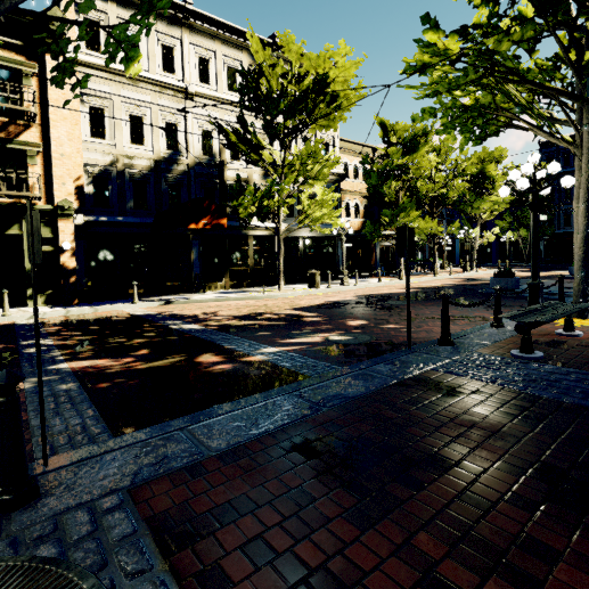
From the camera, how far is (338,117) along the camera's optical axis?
1675 centimetres

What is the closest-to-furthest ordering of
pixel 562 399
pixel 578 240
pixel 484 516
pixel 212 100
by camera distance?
pixel 484 516 → pixel 562 399 → pixel 578 240 → pixel 212 100

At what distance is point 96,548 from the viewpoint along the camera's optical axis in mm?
2172

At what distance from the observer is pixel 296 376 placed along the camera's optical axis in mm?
5342

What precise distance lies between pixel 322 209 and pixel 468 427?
51.7 feet

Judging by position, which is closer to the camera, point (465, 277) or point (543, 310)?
point (543, 310)

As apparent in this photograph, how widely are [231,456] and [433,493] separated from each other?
5.12 ft

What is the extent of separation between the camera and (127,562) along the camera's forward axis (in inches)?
81.1

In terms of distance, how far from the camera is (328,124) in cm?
1694

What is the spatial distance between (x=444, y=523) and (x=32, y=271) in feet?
11.0

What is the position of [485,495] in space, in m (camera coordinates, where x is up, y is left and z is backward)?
(-1.30, -1.25, -2.39)

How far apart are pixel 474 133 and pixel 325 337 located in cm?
605

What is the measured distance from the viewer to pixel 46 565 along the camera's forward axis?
81.5 inches

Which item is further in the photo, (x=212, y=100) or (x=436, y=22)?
(x=212, y=100)

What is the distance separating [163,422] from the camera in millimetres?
4082

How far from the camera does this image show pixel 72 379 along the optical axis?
5.77m

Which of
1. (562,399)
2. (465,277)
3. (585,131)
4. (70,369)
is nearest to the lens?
(562,399)

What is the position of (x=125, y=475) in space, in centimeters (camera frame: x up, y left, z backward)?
(-133, 123, -287)

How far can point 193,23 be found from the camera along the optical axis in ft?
58.9

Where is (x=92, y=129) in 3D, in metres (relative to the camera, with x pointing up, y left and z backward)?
(7.25, 8.75, -16.02)

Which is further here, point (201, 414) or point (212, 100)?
point (212, 100)

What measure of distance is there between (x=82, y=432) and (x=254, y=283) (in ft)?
57.3

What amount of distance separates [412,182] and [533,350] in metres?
18.5
